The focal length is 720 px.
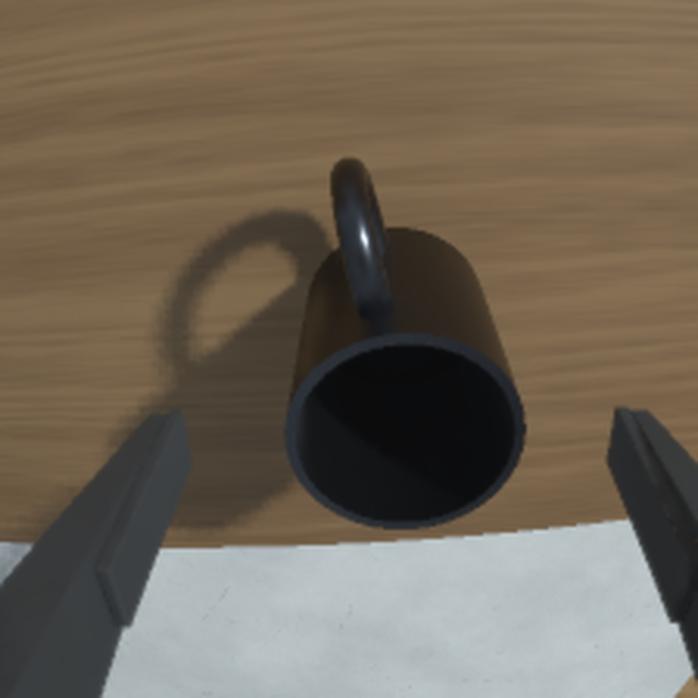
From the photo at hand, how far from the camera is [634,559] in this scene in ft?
1.07

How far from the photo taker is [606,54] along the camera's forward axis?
0.703 feet

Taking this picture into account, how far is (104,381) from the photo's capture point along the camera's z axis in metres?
0.28

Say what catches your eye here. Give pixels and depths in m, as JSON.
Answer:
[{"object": "mug", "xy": [403, 400], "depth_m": 0.264}]

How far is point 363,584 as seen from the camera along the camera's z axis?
0.34m

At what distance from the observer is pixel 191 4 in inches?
8.30

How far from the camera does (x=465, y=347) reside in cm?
17.7

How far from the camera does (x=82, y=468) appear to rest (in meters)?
0.30
